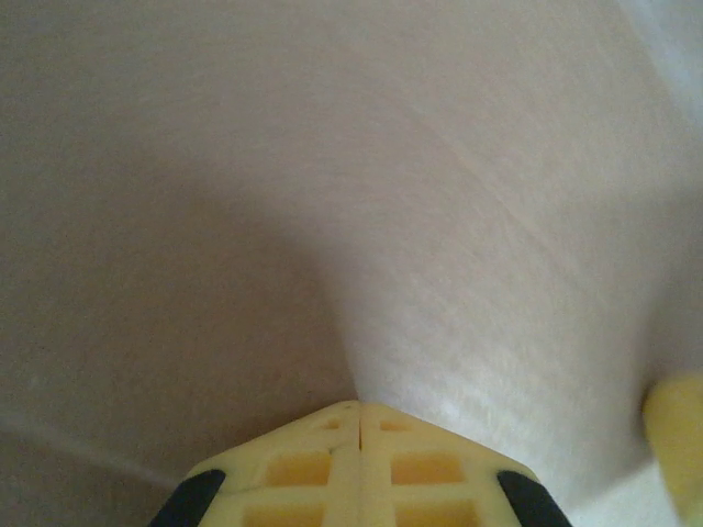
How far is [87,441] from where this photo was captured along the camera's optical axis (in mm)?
74

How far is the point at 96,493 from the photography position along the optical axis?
7.6cm

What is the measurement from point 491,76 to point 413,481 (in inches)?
3.62

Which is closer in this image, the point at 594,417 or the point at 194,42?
the point at 194,42

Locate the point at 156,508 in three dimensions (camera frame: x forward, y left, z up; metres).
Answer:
(0.080, 0.036, -0.045)

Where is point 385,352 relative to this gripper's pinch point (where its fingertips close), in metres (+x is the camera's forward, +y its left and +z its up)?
(0.006, -0.007, 0.014)

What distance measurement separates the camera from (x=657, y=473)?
0.514 feet

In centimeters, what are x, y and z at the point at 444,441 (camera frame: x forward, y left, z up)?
(7.3, -1.6, -3.0)

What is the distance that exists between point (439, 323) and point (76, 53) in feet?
0.292

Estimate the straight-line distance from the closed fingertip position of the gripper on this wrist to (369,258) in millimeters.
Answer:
36

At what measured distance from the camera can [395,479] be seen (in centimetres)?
7.5

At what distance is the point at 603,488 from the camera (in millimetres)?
143

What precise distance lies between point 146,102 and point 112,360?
0.147ft

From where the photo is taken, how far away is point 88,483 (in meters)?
0.075

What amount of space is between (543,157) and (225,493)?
4.23 inches

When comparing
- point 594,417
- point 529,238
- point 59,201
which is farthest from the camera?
point 594,417

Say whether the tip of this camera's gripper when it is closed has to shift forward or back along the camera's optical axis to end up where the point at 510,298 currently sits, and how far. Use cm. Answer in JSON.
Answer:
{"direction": "forward", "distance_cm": 2.1}

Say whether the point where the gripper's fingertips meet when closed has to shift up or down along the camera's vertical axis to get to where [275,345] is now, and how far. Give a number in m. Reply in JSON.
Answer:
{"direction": "up", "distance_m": 0.018}

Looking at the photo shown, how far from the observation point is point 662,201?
14.2 cm

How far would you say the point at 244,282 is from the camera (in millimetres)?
84

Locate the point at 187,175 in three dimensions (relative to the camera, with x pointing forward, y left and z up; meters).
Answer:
(0.077, 0.029, 0.016)

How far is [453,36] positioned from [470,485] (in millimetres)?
92

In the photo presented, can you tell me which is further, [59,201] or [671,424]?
[671,424]

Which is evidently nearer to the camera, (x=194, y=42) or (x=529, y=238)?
(x=194, y=42)

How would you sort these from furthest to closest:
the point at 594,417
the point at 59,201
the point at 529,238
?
the point at 594,417
the point at 529,238
the point at 59,201

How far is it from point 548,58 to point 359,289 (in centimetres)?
8.0

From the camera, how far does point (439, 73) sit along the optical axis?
0.099 m
